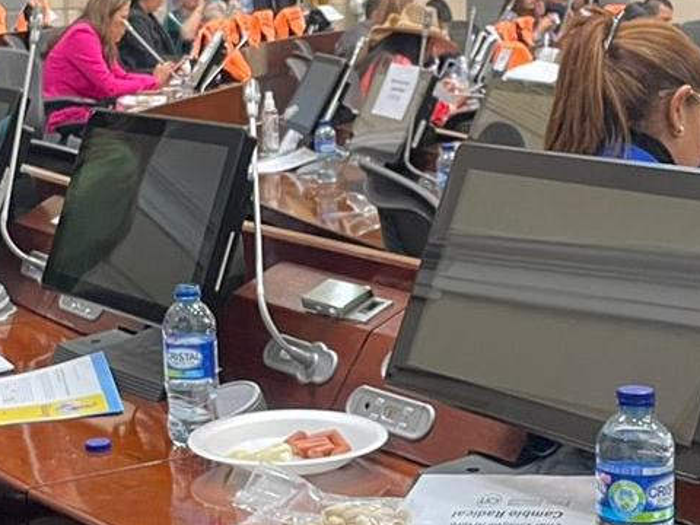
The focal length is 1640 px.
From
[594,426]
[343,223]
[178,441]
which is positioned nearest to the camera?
[594,426]

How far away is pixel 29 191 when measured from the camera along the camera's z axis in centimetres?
320

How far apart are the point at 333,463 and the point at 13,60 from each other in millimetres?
4611

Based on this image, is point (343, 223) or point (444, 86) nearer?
point (343, 223)

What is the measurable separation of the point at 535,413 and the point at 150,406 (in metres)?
0.62

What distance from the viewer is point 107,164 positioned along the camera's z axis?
2.47m

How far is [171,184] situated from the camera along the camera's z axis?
7.58 ft

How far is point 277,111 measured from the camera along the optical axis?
20.3ft

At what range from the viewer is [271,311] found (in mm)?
2205

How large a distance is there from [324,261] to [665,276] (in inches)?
29.5

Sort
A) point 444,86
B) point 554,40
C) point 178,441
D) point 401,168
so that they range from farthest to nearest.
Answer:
1. point 554,40
2. point 444,86
3. point 401,168
4. point 178,441

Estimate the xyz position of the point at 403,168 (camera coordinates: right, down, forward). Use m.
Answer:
(0.14, -0.26, 4.55)

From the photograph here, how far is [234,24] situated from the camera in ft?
27.5

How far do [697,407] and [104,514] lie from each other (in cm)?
59

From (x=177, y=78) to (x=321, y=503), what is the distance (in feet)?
19.0

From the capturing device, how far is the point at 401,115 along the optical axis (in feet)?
16.7

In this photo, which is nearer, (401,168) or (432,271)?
(432,271)

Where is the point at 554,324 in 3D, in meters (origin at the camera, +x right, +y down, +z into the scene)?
(0.21, 0.06, 1.70)

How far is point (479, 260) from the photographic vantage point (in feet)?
5.90

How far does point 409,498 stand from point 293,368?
0.47 meters

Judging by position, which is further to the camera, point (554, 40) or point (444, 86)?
point (554, 40)

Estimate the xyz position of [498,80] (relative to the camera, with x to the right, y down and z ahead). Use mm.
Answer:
(401, -496, 4535)

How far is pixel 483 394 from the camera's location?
68.2 inches
